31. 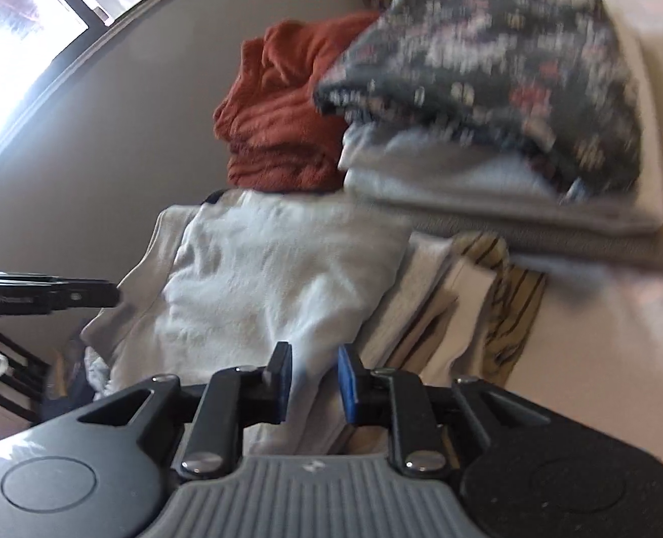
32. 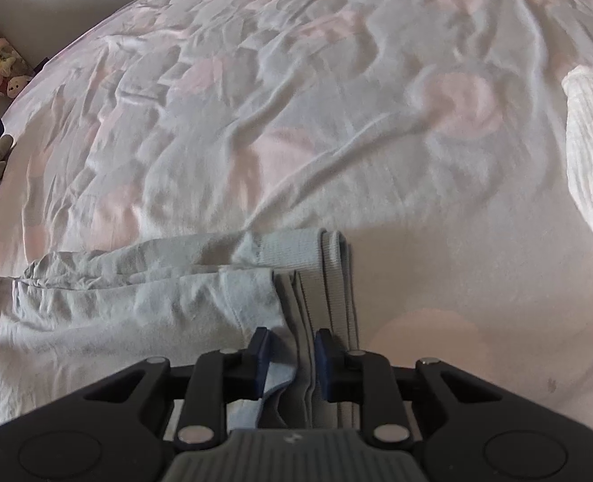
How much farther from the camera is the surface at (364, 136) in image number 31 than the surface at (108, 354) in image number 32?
107 mm
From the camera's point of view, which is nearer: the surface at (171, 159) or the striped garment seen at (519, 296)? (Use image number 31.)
The striped garment seen at (519, 296)
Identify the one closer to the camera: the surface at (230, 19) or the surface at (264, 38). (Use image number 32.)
The surface at (264, 38)
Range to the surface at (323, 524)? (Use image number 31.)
42 mm
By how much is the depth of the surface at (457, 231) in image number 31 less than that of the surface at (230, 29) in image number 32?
92 mm
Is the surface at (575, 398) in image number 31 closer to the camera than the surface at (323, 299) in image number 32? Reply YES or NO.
NO
